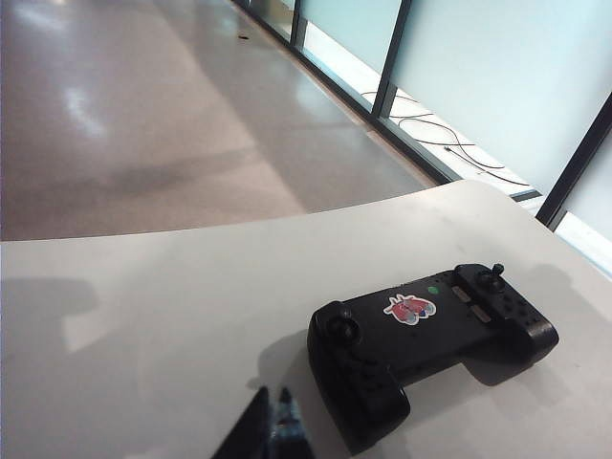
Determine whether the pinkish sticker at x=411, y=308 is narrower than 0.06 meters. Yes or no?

Yes

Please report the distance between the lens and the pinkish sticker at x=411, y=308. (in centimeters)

39.2 centimeters

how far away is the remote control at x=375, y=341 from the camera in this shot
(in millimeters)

350 millimeters

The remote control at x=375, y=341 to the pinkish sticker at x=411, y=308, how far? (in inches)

2.4 inches

